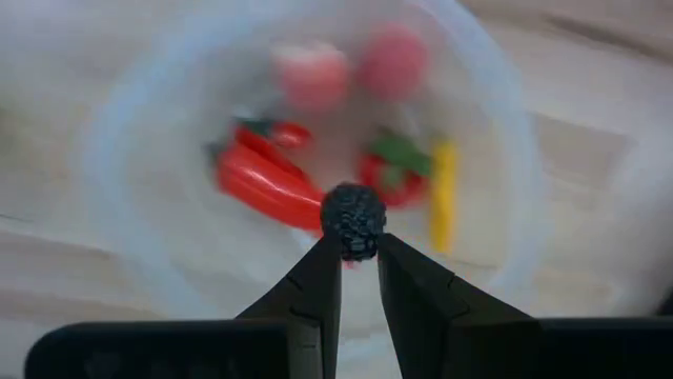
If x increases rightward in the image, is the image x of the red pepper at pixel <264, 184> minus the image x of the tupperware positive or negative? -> Positive.
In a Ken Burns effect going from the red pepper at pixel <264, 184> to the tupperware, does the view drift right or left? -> Left.
